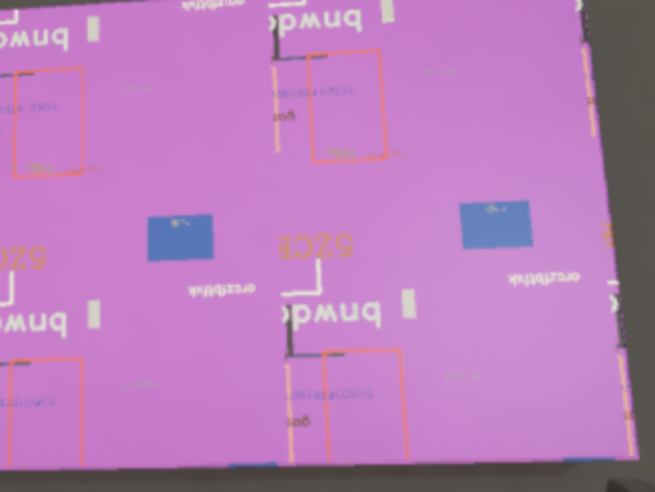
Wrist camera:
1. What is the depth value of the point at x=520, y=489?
Approx. 0.193 m
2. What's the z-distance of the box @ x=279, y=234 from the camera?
Approx. 0.177 m
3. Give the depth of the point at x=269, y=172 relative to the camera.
Approx. 0.181 m
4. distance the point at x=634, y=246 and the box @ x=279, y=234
Approx. 0.094 m
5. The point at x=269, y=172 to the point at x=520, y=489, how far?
Approx. 0.099 m
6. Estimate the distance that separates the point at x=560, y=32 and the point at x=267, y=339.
Approx. 0.101 m
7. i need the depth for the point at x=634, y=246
Approx. 0.211 m
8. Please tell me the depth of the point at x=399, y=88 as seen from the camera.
Approx. 0.189 m
